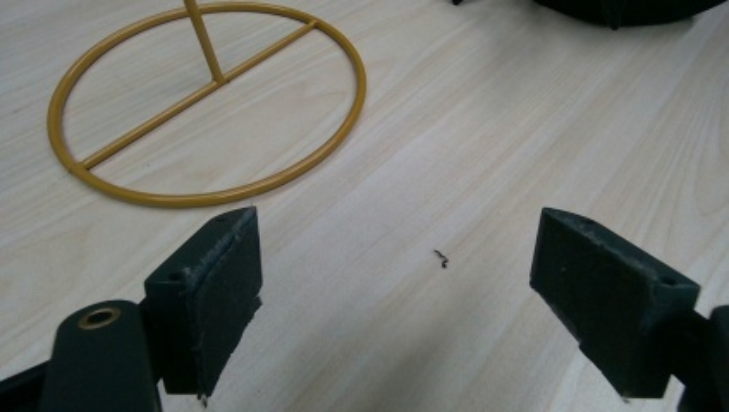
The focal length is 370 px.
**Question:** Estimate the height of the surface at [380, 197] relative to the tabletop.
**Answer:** Approximately 0.0 inches.

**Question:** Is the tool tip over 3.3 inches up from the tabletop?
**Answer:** No.

